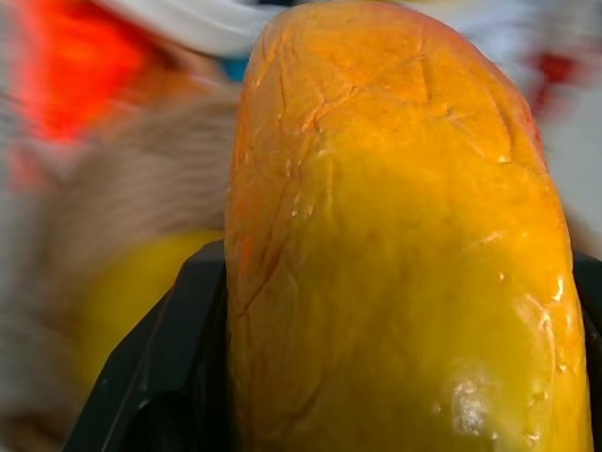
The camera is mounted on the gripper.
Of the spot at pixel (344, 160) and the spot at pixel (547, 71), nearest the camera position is the spot at pixel (344, 160).
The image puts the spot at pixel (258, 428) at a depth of 2.4 inches.
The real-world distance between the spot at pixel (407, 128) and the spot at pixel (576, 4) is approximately 5.7 inches.
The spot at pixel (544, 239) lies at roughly 2.3 inches from the camera.
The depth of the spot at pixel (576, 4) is 6.5 inches.
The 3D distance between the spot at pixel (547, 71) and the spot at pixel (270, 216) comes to 6.4 inches.
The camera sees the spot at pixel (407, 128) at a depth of 2.4 inches.
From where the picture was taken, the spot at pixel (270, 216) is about 2.4 inches away.
